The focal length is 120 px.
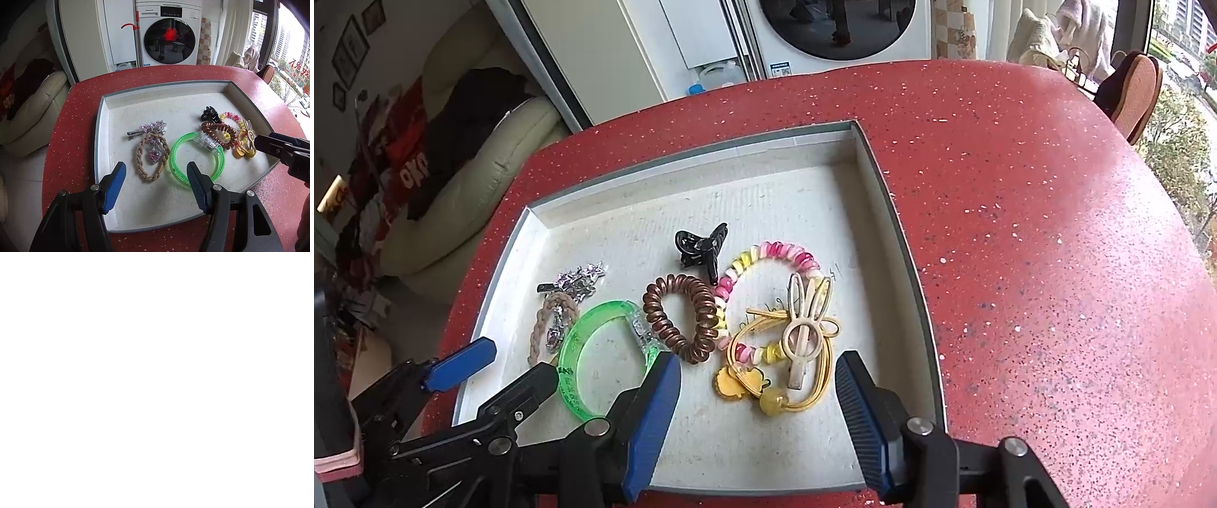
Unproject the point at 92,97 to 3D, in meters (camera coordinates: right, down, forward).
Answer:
(-0.157, -0.074, 0.268)

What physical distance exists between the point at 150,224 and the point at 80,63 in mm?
973

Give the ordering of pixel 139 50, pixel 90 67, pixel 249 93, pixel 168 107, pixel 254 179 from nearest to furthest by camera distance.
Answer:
pixel 254 179 < pixel 168 107 < pixel 249 93 < pixel 90 67 < pixel 139 50

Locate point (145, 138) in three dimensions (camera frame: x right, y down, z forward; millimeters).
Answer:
(-14, 17, 166)

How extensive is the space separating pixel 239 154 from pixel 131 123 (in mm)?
185

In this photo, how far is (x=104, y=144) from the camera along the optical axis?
16.7cm

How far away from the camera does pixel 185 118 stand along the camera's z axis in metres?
0.202

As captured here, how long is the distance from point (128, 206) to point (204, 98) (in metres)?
0.241

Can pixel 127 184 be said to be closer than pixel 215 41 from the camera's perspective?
Yes

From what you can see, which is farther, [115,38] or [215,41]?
[215,41]

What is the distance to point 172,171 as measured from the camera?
14.1 centimetres

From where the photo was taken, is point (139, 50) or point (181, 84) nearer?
point (181, 84)

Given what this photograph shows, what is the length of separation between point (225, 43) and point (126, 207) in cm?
135.7

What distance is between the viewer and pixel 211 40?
0.992 meters

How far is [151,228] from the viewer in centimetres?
8.0

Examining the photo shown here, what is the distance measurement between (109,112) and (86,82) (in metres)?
0.201

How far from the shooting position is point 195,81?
0.732 feet

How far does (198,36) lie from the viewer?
900 mm

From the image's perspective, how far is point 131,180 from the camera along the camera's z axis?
14.2 centimetres

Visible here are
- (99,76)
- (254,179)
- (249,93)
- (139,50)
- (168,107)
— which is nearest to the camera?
(254,179)

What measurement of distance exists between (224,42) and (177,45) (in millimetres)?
485

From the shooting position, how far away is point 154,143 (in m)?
0.163

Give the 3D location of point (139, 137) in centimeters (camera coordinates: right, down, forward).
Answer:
(-2.3, 1.8, 18.1)
